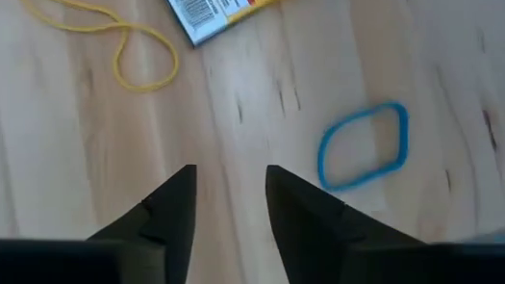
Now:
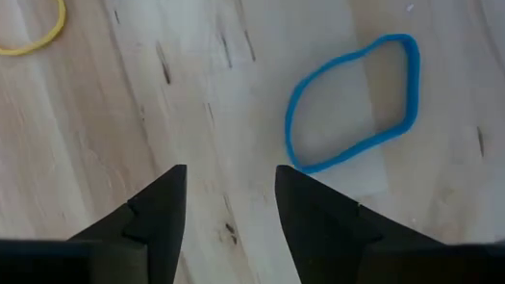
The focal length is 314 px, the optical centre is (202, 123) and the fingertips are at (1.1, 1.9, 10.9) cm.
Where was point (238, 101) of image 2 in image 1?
[287, 137]
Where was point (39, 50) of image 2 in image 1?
[156, 90]
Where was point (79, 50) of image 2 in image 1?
[183, 93]
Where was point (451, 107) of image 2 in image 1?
[429, 154]
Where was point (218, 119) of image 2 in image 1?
[273, 149]
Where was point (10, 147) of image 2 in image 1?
[124, 159]
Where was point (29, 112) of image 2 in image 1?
[142, 133]
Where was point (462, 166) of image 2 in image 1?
[435, 195]
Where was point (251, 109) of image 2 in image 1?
[296, 143]
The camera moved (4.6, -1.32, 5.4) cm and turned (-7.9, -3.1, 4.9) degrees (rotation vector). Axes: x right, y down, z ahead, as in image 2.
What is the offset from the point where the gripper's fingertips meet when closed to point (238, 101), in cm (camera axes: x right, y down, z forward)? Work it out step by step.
Match in image 1: (287, 137)
Lens distortion: small
With the camera's turn undone = (287, 137) rotated by (7.9, 3.1, -4.9) degrees = (305, 85)
Disparity in x = 305 − 238 = 67 px
Pixels from centre = 305 − 202 = 103 px
Depth = (focal length × move right − pixels from centre × move ahead) / disparity = (314 × 4.6 − 103 × 5.4) / 67 = (1444.4 − 556.2) / 67 = 888.2 / 67 = 13.3 cm
Right of the camera = (x − centre x) × depth / focal length = (238 − 202) × 13.3 / 314 = 1.5 cm
Down from the camera = (y − centre y) × depth / focal length = (101 − 123) × 13.3 / 314 = -0.9 cm
Offset = (right, down, depth) − fingertips = (1.5, -0.9, 13.3) − (1.1, 1.9, 10.9) = (0.4, -2.8, 2.4) cm
Between the fingers? no
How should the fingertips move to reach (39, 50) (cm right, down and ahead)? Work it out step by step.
Match in image 1: (156, 90)
Lens distortion: small
With the camera's turn undone = (156, 90) rotated by (7.9, 3.1, -4.9) degrees = (168, 49)
Disparity in x = 168 − 39 = 129 px
Pixels from centre = 168 − 202 = -34 px
Depth = (focal length × move right − pixels from centre × move ahead) / disparity = (314 × 4.6 − (-34) × 5.4) / 129 = (1444.4 − (-183.6)) / 129 = 1628 / 129 = 12.6 cm
Right of the camera = (x − centre x) × depth / focal length = (39 − 202) × 12.6 / 314 = -6.5 cm
Down from the camera = (y − centre y) × depth / focal length = (50 − 123) × 12.6 / 314 = -2.9 cm
Offset = (right, down, depth) − fingertips = (-6.5, -2.9, 12.6) − (1.1, 1.9, 10.9) = (-7.6, -4.8, 1.7) cm
Between the fingers? no
